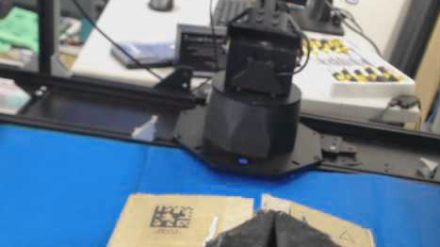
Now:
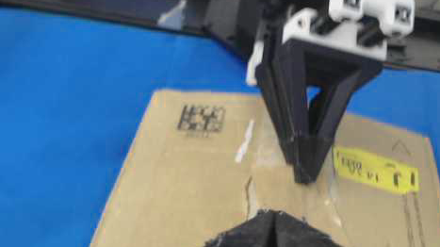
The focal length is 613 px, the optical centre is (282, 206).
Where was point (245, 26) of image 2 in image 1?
[211, 138]
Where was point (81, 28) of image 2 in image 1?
[61, 141]
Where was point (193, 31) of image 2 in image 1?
[163, 142]
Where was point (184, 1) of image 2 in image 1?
[155, 116]
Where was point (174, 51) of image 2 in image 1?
[146, 160]
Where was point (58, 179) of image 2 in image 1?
out of view
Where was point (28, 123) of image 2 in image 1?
[12, 225]
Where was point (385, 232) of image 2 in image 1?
out of view
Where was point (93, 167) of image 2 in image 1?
out of view
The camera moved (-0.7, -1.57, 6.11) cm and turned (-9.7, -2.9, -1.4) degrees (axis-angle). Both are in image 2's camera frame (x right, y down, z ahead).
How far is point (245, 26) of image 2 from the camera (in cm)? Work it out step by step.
In image 1: (211, 138)
Lens distortion: small
Without the rotation = (211, 138) rotated by (9.7, 2.9, 1.4) degrees = (243, 29)
Disparity in y = 29 − 26 = 3 px, too small to triangulate
Depth ≈ 74.1 cm
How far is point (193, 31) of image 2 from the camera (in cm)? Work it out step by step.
In image 1: (163, 142)
Lens distortion: small
Without the rotation = (163, 142) rotated by (9.7, 2.9, 1.4) degrees = (195, 33)
Disparity in x = 195 − 193 = 2 px, too small to triangulate
Depth ≈ 74.7 cm
